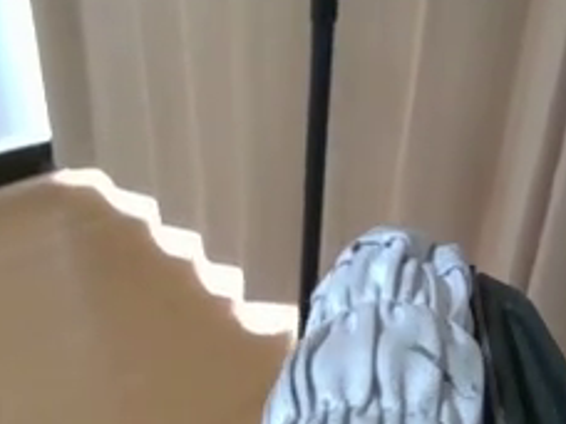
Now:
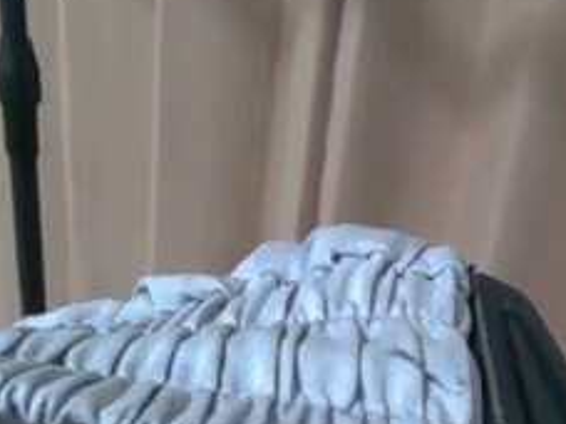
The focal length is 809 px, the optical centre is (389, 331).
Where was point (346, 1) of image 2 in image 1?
out of view
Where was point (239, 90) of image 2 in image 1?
out of view
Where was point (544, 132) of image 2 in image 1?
out of view
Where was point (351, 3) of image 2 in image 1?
out of view
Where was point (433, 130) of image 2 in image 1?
out of view
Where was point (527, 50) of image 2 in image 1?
out of view
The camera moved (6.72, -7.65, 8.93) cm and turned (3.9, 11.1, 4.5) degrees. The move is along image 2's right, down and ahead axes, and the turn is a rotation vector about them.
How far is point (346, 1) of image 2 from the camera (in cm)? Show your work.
In image 1: out of view, so can't triangulate
Depth ≈ 66.3 cm
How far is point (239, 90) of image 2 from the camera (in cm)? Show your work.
In image 1: out of view, so can't triangulate
Depth ≈ 75.0 cm
